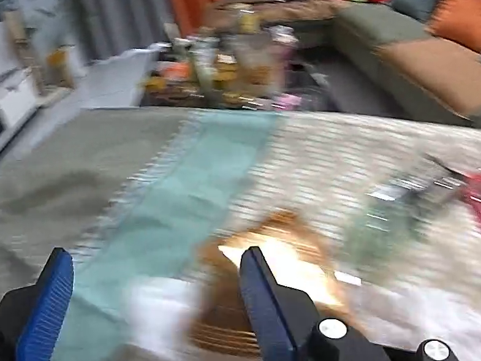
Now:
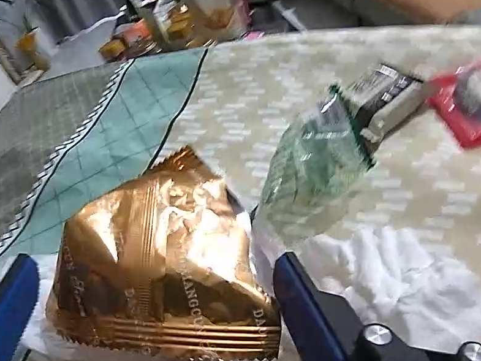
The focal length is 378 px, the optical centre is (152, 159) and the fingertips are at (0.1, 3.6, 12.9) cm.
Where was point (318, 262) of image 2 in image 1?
[381, 307]
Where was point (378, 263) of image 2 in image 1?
[426, 314]
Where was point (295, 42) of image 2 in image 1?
[359, 125]
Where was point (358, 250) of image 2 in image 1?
[408, 302]
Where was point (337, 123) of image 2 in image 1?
[398, 203]
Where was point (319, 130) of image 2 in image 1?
[388, 209]
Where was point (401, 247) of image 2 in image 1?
[436, 303]
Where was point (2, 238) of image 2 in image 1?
[79, 254]
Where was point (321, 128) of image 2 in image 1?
[390, 207]
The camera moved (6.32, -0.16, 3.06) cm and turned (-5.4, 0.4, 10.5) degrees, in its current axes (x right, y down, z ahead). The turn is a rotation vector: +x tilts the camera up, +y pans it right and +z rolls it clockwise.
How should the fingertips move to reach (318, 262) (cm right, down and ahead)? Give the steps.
Same point in image 1: (381, 307)
Lens distortion: too large to triangulate
Depth by eye ≈ 14.1 cm
Right of the camera ≈ 6.8 cm
Down from the camera ≈ 4.2 cm
Offset = (right, down, depth) − fingertips = (6.8, 4.2, 14.1) − (0.1, 3.6, 12.9) = (6.7, 0.6, 1.2) cm
Between the fingers? no
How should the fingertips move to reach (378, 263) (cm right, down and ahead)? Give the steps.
Same point in image 1: (426, 314)
Lens distortion: too large to triangulate
Depth by eye ≈ 12.0 cm
Right of the camera ≈ 8.5 cm
Down from the camera ≈ 3.9 cm
Offset = (right, down, depth) − fingertips = (8.5, 3.9, 12.0) − (0.1, 3.6, 12.9) = (8.4, 0.3, -0.9) cm
Between the fingers? no
